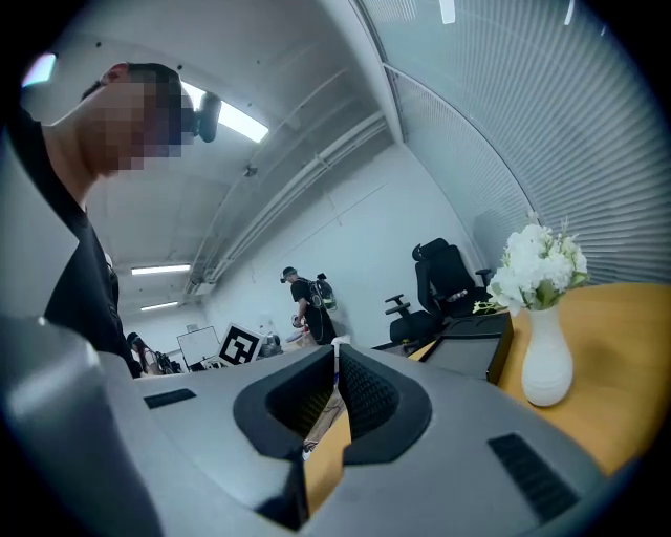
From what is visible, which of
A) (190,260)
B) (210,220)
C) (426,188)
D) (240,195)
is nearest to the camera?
(426,188)

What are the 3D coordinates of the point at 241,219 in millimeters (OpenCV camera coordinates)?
(-2065, -1038, 3082)

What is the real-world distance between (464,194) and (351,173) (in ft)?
5.494

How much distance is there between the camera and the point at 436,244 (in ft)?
5.502

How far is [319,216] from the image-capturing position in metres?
2.525

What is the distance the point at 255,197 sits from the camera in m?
2.798

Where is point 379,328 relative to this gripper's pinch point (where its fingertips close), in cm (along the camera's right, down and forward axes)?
(62.2, 83.9, 206.9)

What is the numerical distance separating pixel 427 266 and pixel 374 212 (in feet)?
3.667

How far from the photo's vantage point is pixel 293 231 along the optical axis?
2797mm

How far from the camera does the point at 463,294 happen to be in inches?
57.61

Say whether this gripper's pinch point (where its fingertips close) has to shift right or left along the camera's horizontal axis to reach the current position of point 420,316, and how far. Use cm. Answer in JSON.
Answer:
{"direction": "right", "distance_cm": 91.6}

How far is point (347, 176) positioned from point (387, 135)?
2.884ft

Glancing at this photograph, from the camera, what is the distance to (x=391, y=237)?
6.617 feet

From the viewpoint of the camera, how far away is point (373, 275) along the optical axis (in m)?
2.163

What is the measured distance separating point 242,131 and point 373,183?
1.733 m

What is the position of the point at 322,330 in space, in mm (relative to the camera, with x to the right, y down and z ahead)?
(-180, 808, 1931)

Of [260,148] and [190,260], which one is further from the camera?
[190,260]

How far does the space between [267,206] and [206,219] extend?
6.216 ft

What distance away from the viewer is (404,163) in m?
1.837

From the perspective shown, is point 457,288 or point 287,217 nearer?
point 457,288

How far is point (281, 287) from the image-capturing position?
118.63 inches

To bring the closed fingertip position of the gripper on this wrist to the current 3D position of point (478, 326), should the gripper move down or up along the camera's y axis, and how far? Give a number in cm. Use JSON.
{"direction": "down", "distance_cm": 12.2}

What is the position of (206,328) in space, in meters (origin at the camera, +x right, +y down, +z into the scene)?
(-3.938, 1.856, 3.818)

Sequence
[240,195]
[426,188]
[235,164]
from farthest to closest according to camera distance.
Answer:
1. [240,195]
2. [235,164]
3. [426,188]

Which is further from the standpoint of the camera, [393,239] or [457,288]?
[393,239]

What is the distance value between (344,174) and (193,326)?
22.254 ft

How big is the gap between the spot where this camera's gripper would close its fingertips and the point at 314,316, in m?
1.976
